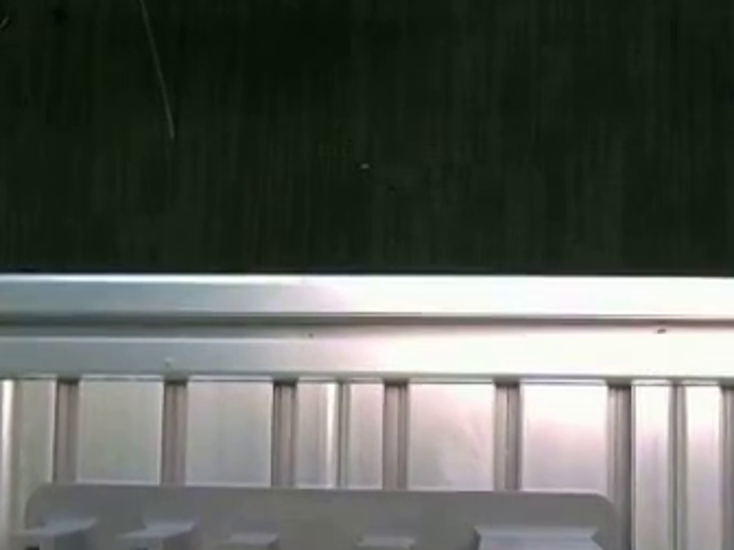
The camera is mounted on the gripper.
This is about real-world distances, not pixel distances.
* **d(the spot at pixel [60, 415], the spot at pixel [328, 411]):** 0.097 m
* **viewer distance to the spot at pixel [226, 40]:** 1.211 m
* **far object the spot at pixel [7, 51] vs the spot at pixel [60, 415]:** the spot at pixel [7, 51]
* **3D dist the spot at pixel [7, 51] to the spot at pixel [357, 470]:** 1.125 m
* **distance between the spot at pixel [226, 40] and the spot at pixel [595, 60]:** 0.484 m
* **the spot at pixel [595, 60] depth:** 1.131 m
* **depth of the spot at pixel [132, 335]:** 0.322 m
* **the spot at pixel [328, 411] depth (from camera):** 0.306 m
